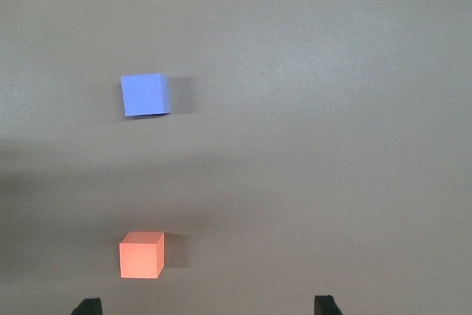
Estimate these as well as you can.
> Which direction, right or left, do you sweep the small sky-blue foam-looking cube at [144, 91] to get it farther from the gripper, as the camera sees it?
left
> Without any mirroring error, which side of the gripper does the small sky-blue foam-looking cube at [144, 91] show up on in the camera image, right or left?
left
